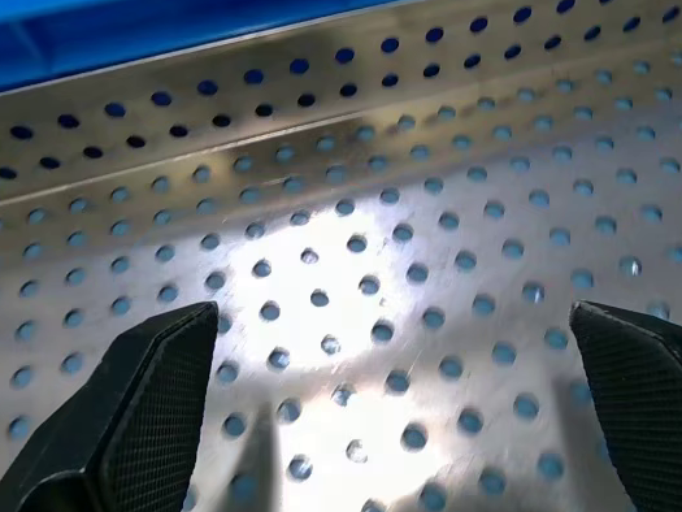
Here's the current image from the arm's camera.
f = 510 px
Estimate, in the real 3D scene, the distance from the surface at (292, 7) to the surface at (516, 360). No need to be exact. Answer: Roughly 12 centimeters in a straight line.
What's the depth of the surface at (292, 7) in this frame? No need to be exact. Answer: Close to 15 centimeters.
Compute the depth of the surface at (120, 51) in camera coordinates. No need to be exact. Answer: Somewhere near 15 centimeters.
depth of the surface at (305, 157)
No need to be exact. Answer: I'd estimate 17 centimeters.
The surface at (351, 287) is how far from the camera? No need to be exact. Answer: 14 centimeters.
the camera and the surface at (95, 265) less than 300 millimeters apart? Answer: Yes.
